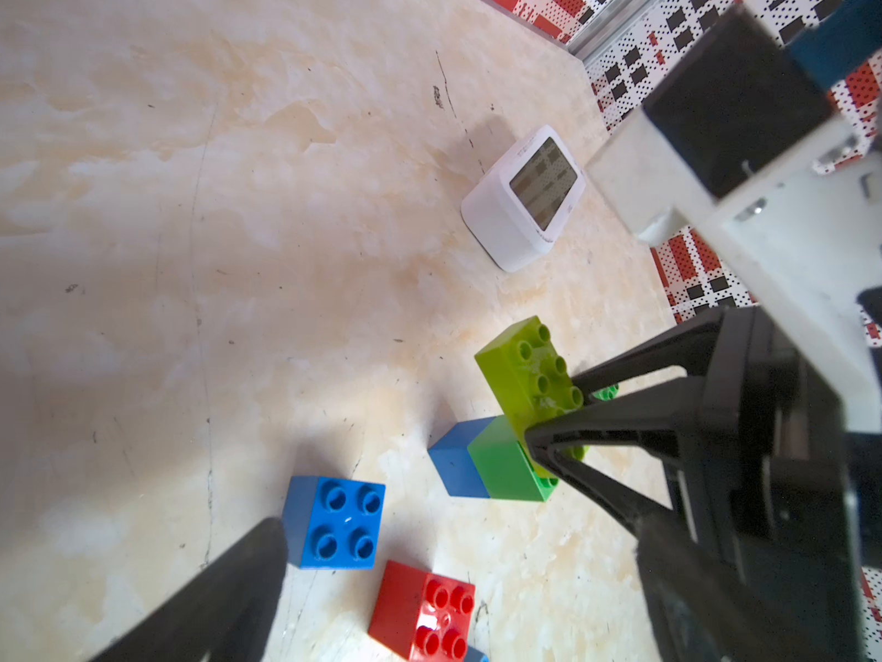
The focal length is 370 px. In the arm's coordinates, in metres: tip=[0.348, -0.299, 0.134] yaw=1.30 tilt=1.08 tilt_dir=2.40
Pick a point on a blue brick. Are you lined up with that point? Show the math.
Blue brick: at (332, 508)
Where the gripper would land, going straight down: (334, 528)
Error right in the picture ≈ -0.003 m
Error up in the picture ≈ 0.006 m
Picture right, in the arm's axes = (cos(yaw), sin(yaw)) = (cos(1.30), sin(1.30)) = (0.267, 0.964)
Picture up, in the arm's axes = (-sin(yaw), cos(yaw)) = (-0.964, 0.267)
Move = error right * picture right + error up * picture up = -0.003 * (0.267, 0.964) + 0.006 * (-0.964, 0.267) = (-0.007, -0.001) m
Target = tip + move = (0.348, -0.299) + (-0.007, -0.001) = (0.341, -0.300) m
Length of the move = sqrt((-0.007)^2 + (-0.001)^2) = 0.007 m
Lined up (within 0.02 m)? 0.007 < 0.02, so yes
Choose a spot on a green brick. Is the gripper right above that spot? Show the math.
Green brick: at (501, 463)
Where the gripper would land, going straight down: (334, 528)
Error right in the picture ≈ 0.077 m
Error up in the picture ≈ 0.026 m
Picture right, in the arm's axes = (cos(yaw), sin(yaw)) = (cos(1.30), sin(1.30)) = (0.267, 0.964)
Picture up, in the arm's axes = (-sin(yaw), cos(yaw)) = (-0.964, 0.267)
Move = error right * picture right + error up * picture up = 0.077 * (0.267, 0.964) + 0.026 * (-0.964, 0.267) = (-0.005, 0.081) m
Target = tip + move = (0.348, -0.299) + (-0.005, 0.081) = (0.343, -0.218) m
Length of the move = sqrt((-0.005)^2 + 0.081^2) = 0.081 m
Lined up (within 0.02 m)? 0.081 >= 0.02, so no
